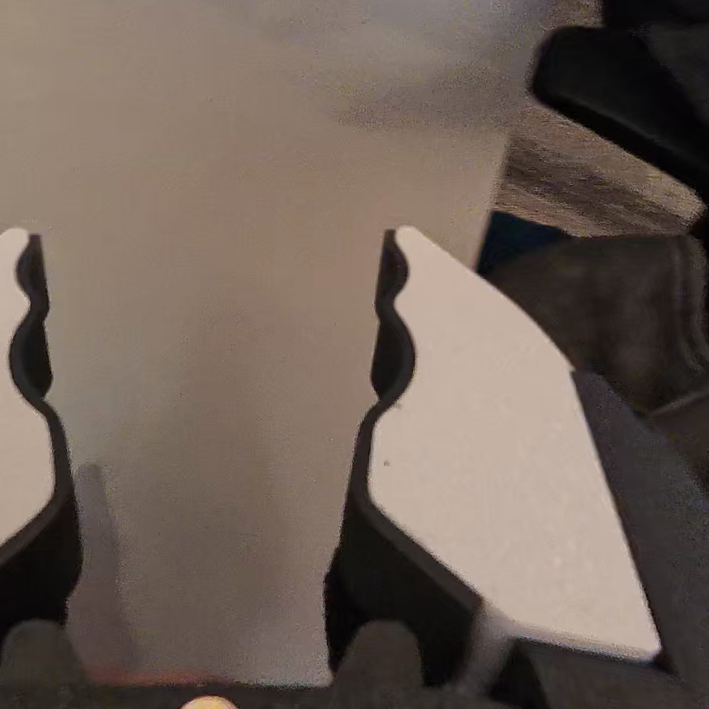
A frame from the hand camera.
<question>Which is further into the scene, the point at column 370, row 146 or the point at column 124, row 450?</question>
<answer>the point at column 370, row 146</answer>
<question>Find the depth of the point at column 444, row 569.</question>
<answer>0.071 m</answer>
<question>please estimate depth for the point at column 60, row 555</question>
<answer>0.070 m</answer>
